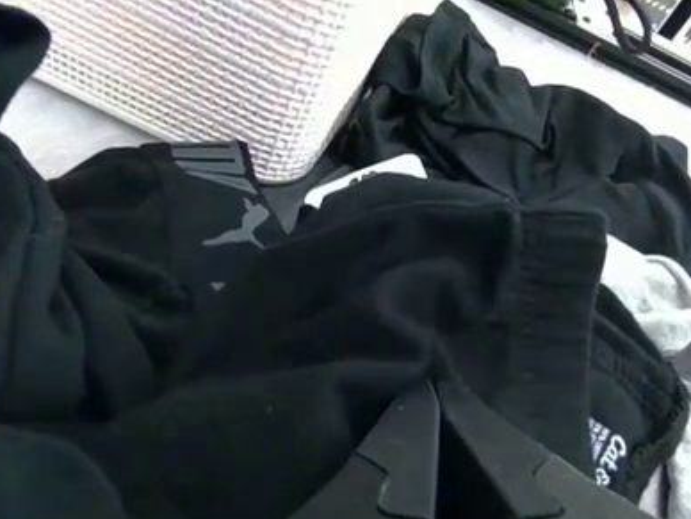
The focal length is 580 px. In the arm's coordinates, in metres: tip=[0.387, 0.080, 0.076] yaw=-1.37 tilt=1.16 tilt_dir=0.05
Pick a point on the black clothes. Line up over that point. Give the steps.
Black clothes: at (255, 336)
Going straight down, the gripper lands at: (398, 458)
Offset right in the image ≈ -0.033 m
Offset up in the image ≈ 0.019 m
Image right, in the arm's axes = (cos(yaw), sin(yaw)) = (cos(-1.37), sin(-1.37)) = (0.199, -0.980)
Image up, in the arm's axes = (-sin(yaw), cos(yaw)) = (0.980, 0.199)
Move = offset right × image right + offset up × image up = -0.033 × (0.199, -0.980) + 0.019 × (0.980, 0.199) = (0.012, 0.036) m
New position = tip + move = (0.387, 0.080) + (0.012, 0.036) = (0.399, 0.116) m
Length of the move = √(0.012² + 0.036²) = 0.038 m
Lined up before moving (within 0.02 m)? 0.038 ≥ 0.02, so no
